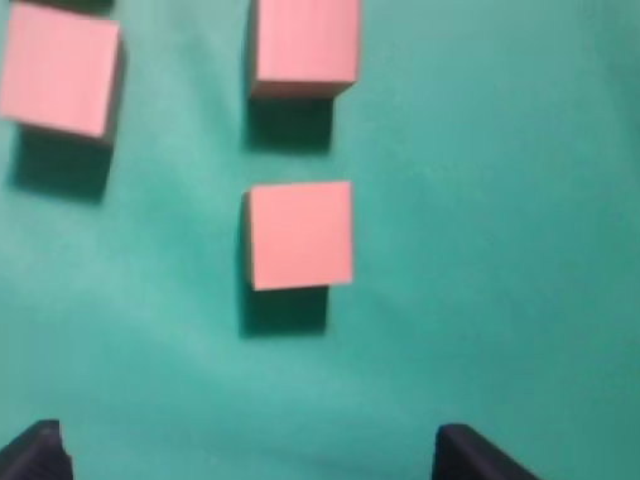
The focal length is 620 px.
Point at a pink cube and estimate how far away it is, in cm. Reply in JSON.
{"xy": [297, 224], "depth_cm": 18.6}
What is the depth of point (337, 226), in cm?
18.7
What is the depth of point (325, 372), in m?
0.221
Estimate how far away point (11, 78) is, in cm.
17.3
